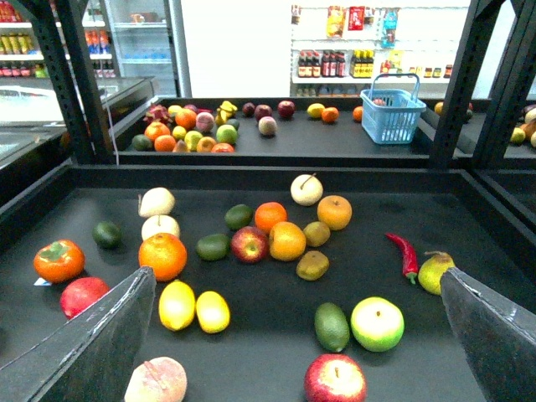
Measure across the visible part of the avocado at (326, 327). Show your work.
True span ≈ 5.9 cm
Endpoints: (314, 329), (348, 325)
Apparent span = √((348 − 314)² + (329 − 325)²) = 34 px
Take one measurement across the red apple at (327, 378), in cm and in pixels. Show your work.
True span ≈ 8.4 cm
Endpoints: (305, 378), (364, 378)
Apparent span = 364 − 305 = 59 px
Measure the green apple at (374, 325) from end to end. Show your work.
True span ≈ 9.0 cm
Endpoints: (358, 342), (395, 306)
Apparent span = √((395 − 358)² + (342 − 306)²) = 52 px
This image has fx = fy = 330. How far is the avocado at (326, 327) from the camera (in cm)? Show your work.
Distance from the camera = focal length × true span ÷ apparent span = 330 × 5.9 ÷ 34 = 57.3 cm
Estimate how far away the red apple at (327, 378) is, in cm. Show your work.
Distance from the camera = focal length × true span ÷ apparent span = 330 × 8.4 ÷ 59 = 47.0 cm
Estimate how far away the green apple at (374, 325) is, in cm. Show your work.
Distance from the camera = focal length × true span ÷ apparent span = 330 × 9.0 ÷ 52 = 57.1 cm
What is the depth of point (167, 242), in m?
0.691
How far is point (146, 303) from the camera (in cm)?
9.3
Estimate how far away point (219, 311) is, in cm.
58.5
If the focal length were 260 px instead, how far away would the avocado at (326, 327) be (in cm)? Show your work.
Distance from the camera = focal length × true span ÷ apparent span = 260 × 5.9 ÷ 34 = 45.1 cm
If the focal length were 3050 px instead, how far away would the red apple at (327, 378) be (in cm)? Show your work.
Distance from the camera = focal length × true span ÷ apparent span = 3050 × 8.4 ÷ 59 = 434.2 cm
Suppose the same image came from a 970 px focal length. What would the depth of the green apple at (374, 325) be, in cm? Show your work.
Distance from the camera = focal length × true span ÷ apparent span = 970 × 9.0 ÷ 52 = 167.9 cm
